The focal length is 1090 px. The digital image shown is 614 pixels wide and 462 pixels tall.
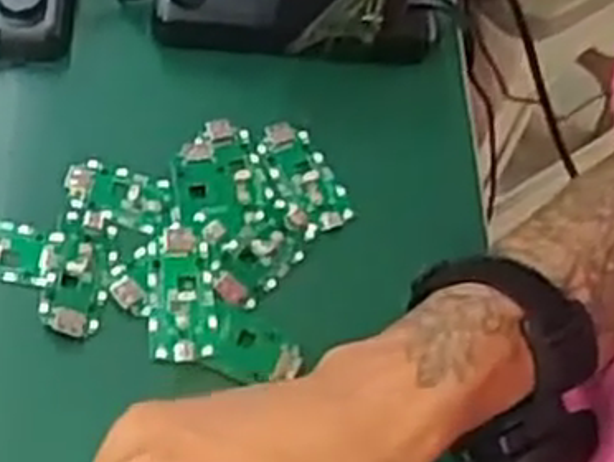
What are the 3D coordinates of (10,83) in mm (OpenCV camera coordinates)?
(-157, -78, 562)

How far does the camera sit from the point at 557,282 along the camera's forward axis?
430 millimetres

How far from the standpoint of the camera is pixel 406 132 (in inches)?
23.66

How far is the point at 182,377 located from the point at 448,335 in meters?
0.156

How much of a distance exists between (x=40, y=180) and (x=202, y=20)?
12.9cm

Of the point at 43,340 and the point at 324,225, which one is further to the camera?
the point at 324,225

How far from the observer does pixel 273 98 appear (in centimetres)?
60.0

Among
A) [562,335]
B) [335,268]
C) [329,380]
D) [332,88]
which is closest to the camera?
[329,380]

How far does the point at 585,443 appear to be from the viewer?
45.7cm

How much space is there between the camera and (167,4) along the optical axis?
58.1cm

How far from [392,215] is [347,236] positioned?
2.7 centimetres

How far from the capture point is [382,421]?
0.355 m

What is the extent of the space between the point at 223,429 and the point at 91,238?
205mm

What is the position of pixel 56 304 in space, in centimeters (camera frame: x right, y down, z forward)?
(-11.6, 3.5, 50.0)

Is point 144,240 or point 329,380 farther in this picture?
point 144,240

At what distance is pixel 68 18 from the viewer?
582 millimetres

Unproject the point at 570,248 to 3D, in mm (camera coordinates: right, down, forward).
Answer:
(100, 6, 440)

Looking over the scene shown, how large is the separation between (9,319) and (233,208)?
12.6 cm

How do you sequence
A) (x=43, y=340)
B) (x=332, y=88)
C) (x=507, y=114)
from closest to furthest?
1. (x=43, y=340)
2. (x=332, y=88)
3. (x=507, y=114)

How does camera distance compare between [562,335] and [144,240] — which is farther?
[144,240]

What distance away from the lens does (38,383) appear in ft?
1.603

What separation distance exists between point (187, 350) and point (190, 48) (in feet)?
0.610

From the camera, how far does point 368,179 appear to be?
0.582m
